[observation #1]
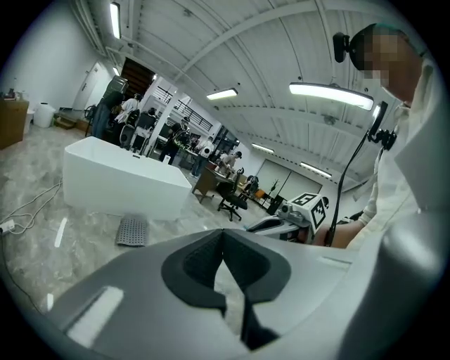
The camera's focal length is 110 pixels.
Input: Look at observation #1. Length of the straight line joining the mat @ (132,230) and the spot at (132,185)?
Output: About 0.47 meters, straight-line.
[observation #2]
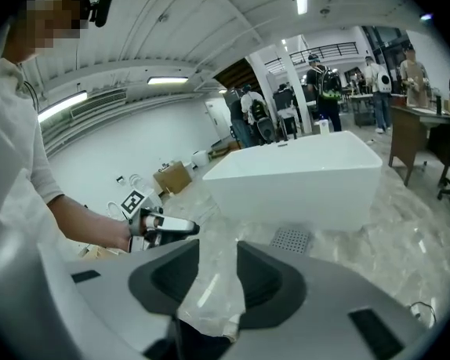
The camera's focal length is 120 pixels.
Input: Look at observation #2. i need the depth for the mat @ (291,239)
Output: It's about 0.85 meters away.
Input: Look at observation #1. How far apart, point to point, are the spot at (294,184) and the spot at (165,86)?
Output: About 9.53 meters apart.
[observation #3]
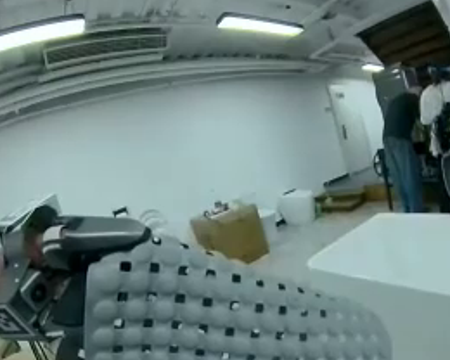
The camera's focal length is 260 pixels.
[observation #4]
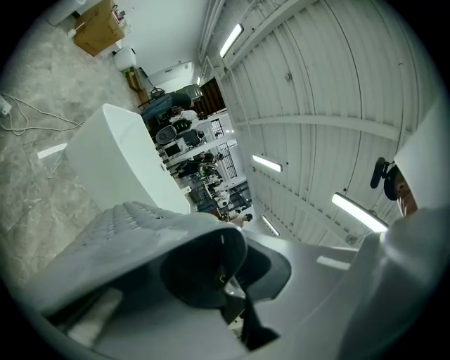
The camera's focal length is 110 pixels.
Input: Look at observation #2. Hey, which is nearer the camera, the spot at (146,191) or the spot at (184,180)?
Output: The spot at (146,191) is nearer the lens.
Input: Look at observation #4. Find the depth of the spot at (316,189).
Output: Estimated at 1.78 meters.
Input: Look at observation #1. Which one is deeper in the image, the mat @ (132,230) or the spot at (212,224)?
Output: The spot at (212,224) is further.
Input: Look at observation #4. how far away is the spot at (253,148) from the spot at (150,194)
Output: Looks like 3.29 meters.
